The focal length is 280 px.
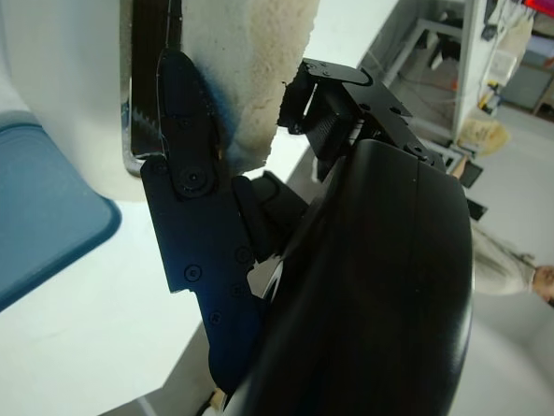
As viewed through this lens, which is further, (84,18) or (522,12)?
(522,12)

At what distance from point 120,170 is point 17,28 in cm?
12.8

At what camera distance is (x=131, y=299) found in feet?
1.53

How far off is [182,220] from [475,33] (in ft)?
4.32

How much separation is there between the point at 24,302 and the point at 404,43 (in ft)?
9.20

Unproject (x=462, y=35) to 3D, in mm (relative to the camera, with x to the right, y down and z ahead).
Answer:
(676, -625, 1011)

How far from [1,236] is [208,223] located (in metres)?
0.33

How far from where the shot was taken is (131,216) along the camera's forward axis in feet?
1.23

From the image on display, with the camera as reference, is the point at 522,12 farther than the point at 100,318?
Yes

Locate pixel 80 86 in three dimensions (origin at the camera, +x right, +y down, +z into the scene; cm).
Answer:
(-9.2, -5.7, 12.8)

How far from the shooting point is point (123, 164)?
159mm

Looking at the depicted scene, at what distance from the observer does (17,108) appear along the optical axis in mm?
233

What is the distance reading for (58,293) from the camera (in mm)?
361

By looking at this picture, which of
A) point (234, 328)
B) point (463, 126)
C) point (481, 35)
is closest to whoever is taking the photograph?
point (234, 328)

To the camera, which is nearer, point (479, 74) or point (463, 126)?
point (479, 74)

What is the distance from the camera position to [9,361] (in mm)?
359

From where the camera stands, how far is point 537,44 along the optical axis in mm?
1575

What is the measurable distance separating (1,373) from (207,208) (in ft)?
1.66

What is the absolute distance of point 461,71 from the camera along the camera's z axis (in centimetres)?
121.1

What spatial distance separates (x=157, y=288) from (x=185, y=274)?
19.07 inches

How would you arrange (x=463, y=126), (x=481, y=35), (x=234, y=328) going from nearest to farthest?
(x=234, y=328), (x=481, y=35), (x=463, y=126)

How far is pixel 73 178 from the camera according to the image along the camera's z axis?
0.968 ft

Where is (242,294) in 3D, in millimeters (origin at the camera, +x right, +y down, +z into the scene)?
(-9, 22, 71)
